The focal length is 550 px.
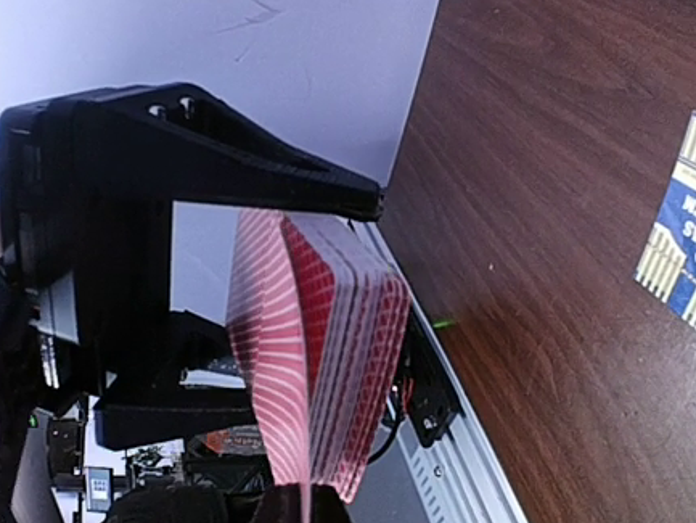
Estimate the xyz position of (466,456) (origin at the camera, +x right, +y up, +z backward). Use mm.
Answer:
(102, -165, -437)

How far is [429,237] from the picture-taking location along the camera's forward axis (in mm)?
510

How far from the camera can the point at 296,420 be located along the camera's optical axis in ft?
0.388

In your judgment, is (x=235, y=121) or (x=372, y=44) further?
(x=372, y=44)

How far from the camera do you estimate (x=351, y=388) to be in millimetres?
111

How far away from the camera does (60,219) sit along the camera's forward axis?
0.127 meters

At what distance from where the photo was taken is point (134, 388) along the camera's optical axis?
0.527 ft

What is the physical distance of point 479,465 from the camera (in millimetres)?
420

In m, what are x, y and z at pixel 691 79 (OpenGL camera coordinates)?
(0.182, 0.089, -0.236)

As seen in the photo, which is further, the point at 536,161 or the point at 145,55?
the point at 145,55

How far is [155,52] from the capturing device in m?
0.495

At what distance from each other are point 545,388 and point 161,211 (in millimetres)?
285

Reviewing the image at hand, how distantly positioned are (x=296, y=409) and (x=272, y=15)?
47.3 cm

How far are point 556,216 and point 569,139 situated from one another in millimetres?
51

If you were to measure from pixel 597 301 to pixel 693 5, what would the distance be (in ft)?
0.586

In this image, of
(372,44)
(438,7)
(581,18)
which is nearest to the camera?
(581,18)

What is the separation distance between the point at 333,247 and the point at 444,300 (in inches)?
14.93

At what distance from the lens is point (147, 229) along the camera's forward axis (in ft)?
0.568

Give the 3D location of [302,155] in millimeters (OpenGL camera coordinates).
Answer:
(-13, 31, -156)

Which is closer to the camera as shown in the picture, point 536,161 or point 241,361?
point 241,361

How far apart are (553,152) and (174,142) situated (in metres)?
0.289

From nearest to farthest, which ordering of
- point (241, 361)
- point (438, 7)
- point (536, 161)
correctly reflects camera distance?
1. point (241, 361)
2. point (536, 161)
3. point (438, 7)

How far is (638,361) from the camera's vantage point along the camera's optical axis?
0.278 metres
